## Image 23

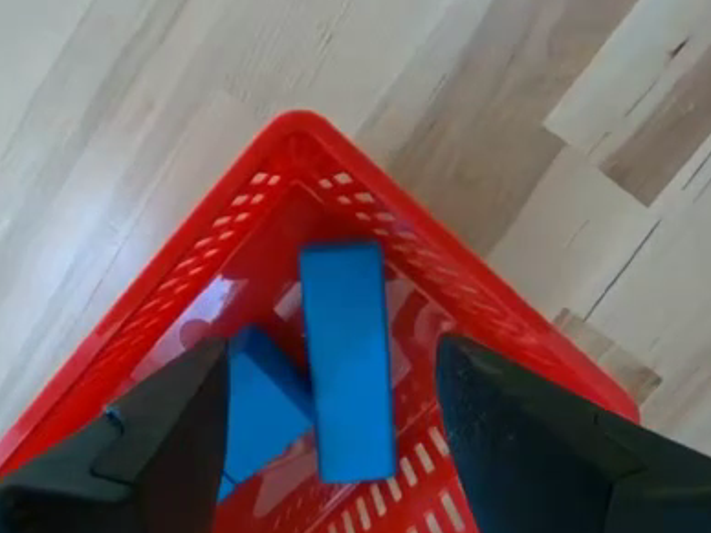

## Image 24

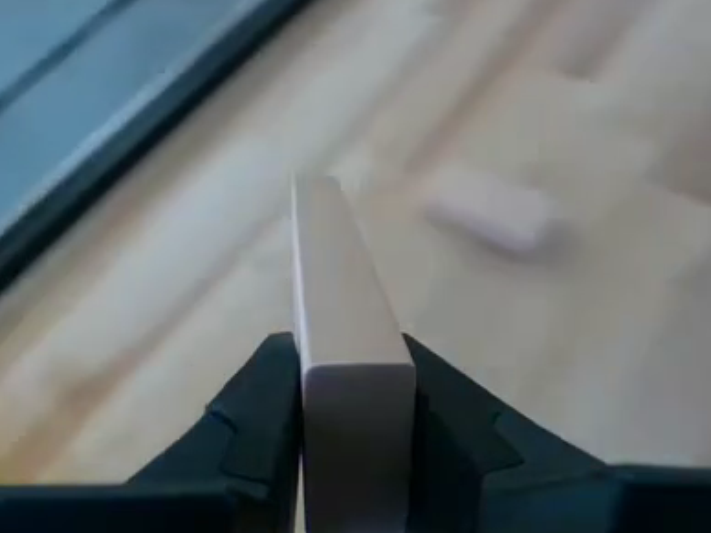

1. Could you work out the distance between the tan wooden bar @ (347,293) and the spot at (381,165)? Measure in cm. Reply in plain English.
About 23.7 cm apart.
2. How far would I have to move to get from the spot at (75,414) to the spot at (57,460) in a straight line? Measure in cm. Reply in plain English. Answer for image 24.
Straight line: 2.2 cm.
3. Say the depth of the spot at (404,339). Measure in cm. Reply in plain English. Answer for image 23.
Somewhere near 19.5 cm.
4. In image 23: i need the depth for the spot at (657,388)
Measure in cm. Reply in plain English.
Estimated at 20.9 cm.
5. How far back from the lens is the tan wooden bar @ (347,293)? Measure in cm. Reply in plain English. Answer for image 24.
It's 10.0 cm away.
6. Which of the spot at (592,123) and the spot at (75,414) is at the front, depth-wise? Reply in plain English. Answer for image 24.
Closer: the spot at (75,414)
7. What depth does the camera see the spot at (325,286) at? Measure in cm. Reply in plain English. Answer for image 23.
That's 17.0 cm.
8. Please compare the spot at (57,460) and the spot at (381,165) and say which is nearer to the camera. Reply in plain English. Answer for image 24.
The spot at (57,460) is nearer.
